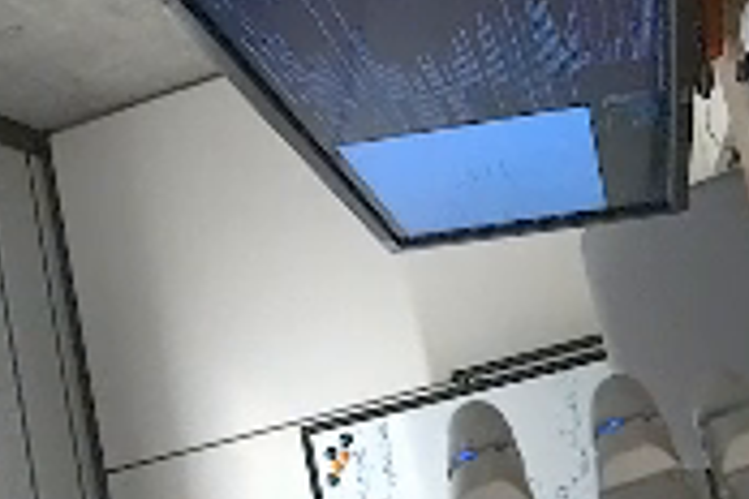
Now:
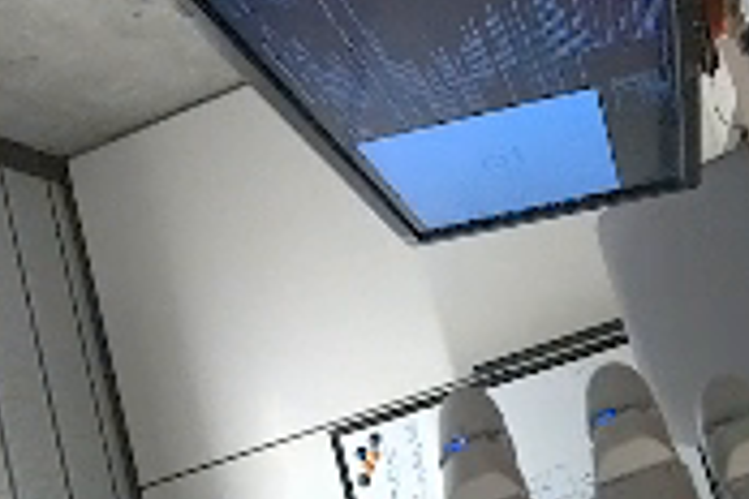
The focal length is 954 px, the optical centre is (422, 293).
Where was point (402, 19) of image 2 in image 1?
[389, 23]
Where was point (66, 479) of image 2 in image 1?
[30, 465]
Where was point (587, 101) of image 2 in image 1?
[577, 118]
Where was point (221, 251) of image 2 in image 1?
[201, 238]
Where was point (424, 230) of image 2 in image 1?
[404, 236]
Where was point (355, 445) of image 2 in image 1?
[324, 444]
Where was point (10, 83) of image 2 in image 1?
out of view
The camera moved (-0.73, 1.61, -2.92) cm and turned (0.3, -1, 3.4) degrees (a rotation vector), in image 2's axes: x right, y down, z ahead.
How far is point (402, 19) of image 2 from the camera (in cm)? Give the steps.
Same point in image 1: (389, 23)
Lens distortion: small, but non-square pixels can throw off triangulation
Depth ≈ 75.1 cm
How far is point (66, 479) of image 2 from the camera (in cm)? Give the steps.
Same point in image 1: (30, 465)
Lens distortion: small, but non-square pixels can throw off triangulation
Depth ≈ 232.2 cm
